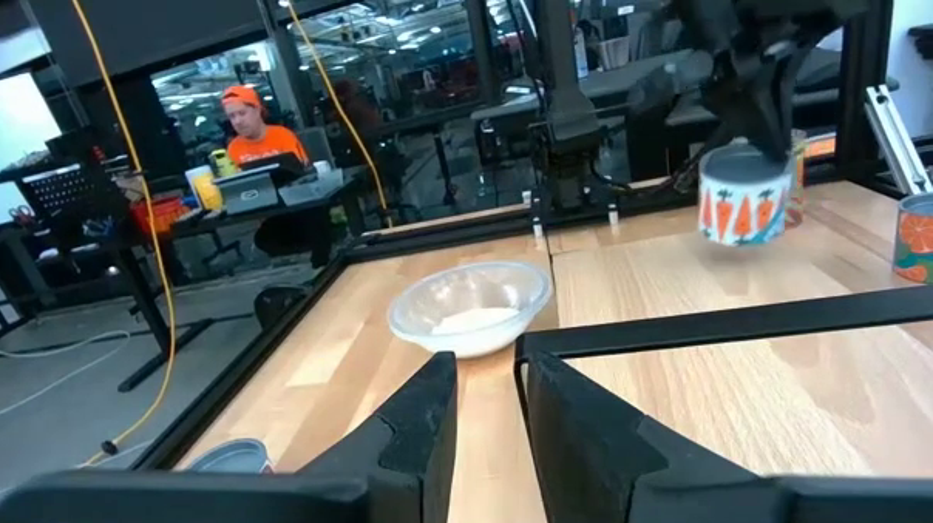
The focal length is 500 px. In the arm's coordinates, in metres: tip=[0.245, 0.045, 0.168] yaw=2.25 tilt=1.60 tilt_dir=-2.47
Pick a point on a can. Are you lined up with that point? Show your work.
Can: at (238, 455)
Spot straight below the gripper: below the image
Error right in the image ≈ -0.194 m
Error up in the image ≈ 0.204 m
Image right, in the arm's axes = (cos(yaw), sin(yaw)) = (cos(2.25), sin(2.25)) = (-0.628, 0.778)
Image up, in the arm's axes = (-sin(yaw), cos(yaw)) = (-0.778, -0.628)
Move = error right × image right + error up × image up = -0.194 × (-0.628, 0.778) + 0.204 × (-0.778, -0.628) = (-0.037, -0.279) m
Goal = tip + move = (0.245, 0.045) + (-0.037, -0.279) = (0.208, -0.234) m
Length of the move = √((-0.037)² + (-0.279)²) = 0.281 m
Lined up (within 0.02 m)? 0.281 ≥ 0.02, so no
